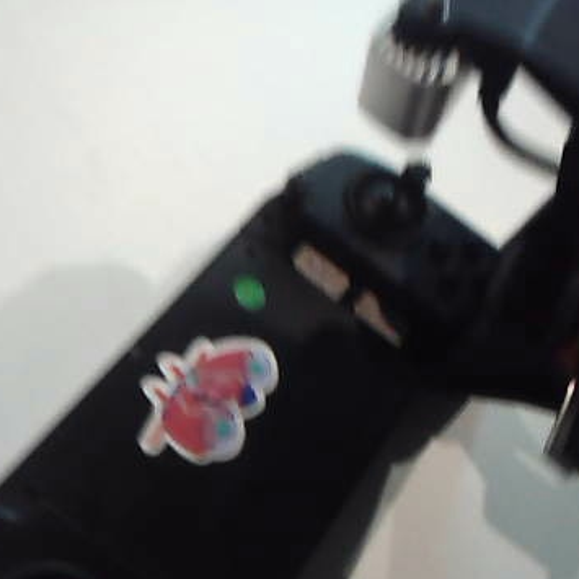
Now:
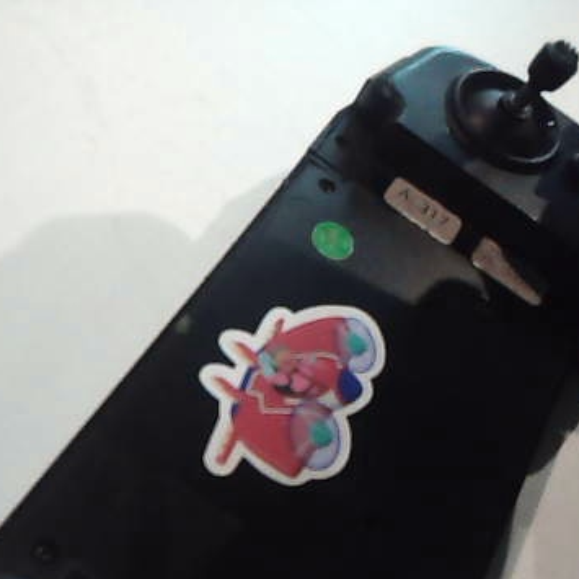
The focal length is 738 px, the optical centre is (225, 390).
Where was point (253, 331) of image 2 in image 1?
[181, 355]
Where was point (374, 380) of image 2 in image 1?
[267, 395]
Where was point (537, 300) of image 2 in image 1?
[398, 340]
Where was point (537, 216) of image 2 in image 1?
[401, 280]
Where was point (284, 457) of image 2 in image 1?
[196, 445]
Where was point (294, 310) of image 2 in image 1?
[213, 341]
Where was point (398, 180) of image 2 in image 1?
[306, 249]
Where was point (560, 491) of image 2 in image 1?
[421, 479]
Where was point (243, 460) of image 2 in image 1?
[167, 446]
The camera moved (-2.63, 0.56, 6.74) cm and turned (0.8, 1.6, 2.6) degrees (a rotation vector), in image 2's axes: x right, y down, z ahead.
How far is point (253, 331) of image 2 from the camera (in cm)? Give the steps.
Same point in image 1: (181, 355)
Lens distortion: small
Without the rotation = (181, 355) rotated by (-0.8, -1.6, -2.6) degrees = (159, 368)
Shift in x = 159 - 253 = -94 px
Pixels from centre = 159 - 225 = -66 px
Depth = (focal length · move right - pixels from centre · move ahead) / shift = (738 · (-2.63) - (-66) · 6.74) / (-94) = (-1940.94 - (-444.84)) / (-94) = -1496.1 / (-94) = 15.9 cm
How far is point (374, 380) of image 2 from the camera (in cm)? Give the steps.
Same point in image 1: (267, 395)
Lens distortion: small
Without the rotation = (267, 395) rotated by (-0.8, -1.6, -2.6) degrees = (247, 404)
Shift in x = 247 - 374 = -127 px
Pixels from centre = 247 - 225 = 22 px
Depth = (focal length · move right - pixels from centre · move ahead) / shift = (738 · (-2.63) - 22 · 6.74) / (-127) = (-1940.94 - 148.28) / (-127) = -2089.22 / (-127) = 16.5 cm
